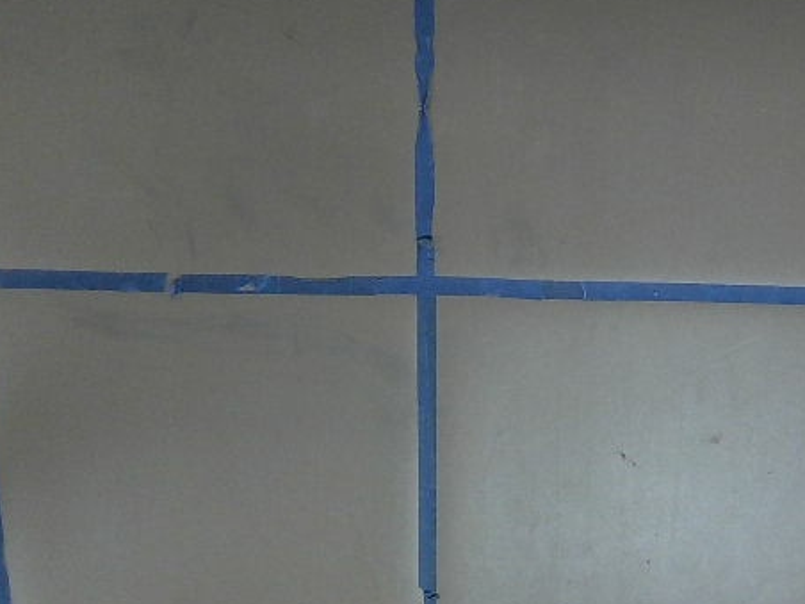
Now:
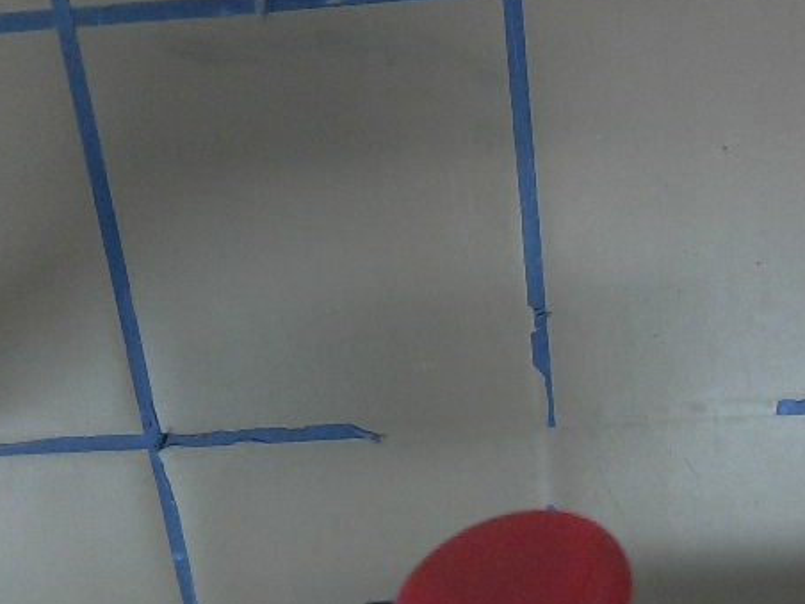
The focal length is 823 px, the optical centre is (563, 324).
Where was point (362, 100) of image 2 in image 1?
[267, 383]
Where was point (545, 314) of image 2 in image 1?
[435, 596]
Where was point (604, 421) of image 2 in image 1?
out of view
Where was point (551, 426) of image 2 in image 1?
out of view
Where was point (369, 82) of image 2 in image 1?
[276, 367]
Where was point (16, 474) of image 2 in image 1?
out of view
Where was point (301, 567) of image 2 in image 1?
out of view
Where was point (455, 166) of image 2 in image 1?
[355, 451]
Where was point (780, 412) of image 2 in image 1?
out of view
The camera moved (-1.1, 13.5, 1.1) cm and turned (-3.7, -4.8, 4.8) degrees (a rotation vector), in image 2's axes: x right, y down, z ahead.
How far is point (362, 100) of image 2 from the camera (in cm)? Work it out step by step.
Same point in image 1: (267, 383)
Lens distortion: small
Corrected for the turn = (267, 383) rotated by (3.7, 4.8, -4.8) degrees = (347, 350)
Parallax in y = 350 - 100 = 250 px
Pixels from centre = 350 - 324 = 26 px
Depth = (focal length * move down - pixels from centre * move ahead) / parallax = (823 * 13.5 - 26 * 1.1) / 250 = (11110.5 - 28.6) / 250 = 11081.9 / 250 = 44.3 cm
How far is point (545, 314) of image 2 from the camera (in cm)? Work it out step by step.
Same point in image 1: (435, 596)
Lens distortion: small
Corrected for the turn = (435, 596) rotated by (3.7, 4.8, -4.8) degrees = (527, 543)
Parallax in y = 543 - 314 = 229 px
Pixels from centre = 543 - 324 = 219 px
Depth = (focal length * move down - pixels from centre * move ahead) / parallax = (823 * 13.5 - 219 * 1.1) / 229 = (11110.5 - 240.9) / 229 = 10869.6 / 229 = 47.5 cm
